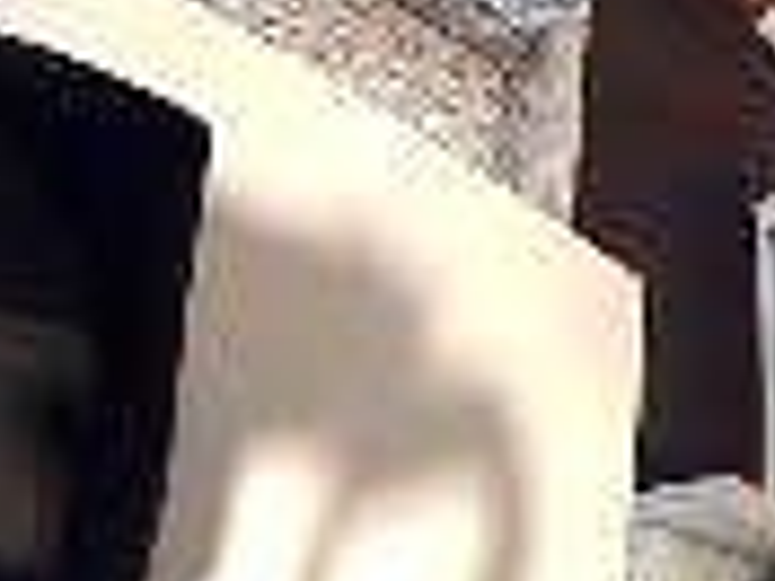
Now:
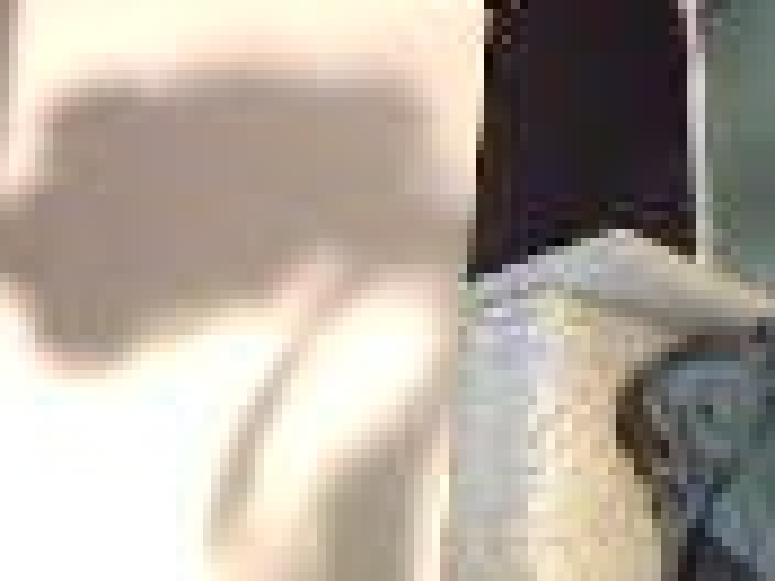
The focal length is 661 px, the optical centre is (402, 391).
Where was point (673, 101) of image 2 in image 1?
[746, 324]
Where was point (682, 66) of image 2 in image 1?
[754, 288]
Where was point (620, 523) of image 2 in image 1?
out of view
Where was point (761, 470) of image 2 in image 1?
out of view
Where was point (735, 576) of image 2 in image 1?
out of view
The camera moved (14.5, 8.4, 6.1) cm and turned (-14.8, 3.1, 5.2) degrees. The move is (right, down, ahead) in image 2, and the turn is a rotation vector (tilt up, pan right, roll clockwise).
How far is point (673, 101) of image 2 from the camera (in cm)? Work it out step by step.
Match in image 1: (746, 324)
Lens distortion: too large to triangulate
Depth by eye ≈ 231.7 cm
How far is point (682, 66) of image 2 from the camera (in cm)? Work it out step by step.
Match in image 1: (754, 288)
Lens distortion: too large to triangulate
Depth by eye ≈ 240.4 cm
